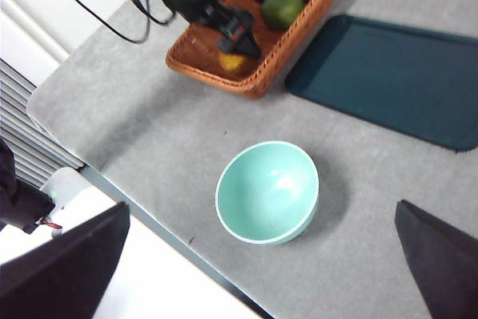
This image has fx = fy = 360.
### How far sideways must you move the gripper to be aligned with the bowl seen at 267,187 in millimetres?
6 mm to the right

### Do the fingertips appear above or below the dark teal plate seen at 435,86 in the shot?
Below

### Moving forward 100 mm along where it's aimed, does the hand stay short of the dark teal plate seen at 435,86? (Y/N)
Y

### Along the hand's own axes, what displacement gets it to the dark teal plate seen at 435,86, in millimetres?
216 mm to the right, 47 mm down and 336 mm forward

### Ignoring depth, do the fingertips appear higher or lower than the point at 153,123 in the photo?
Lower

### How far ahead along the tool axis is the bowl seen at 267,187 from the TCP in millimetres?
289 mm

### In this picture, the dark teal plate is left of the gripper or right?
Right

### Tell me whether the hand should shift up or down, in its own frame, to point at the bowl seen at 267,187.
Down

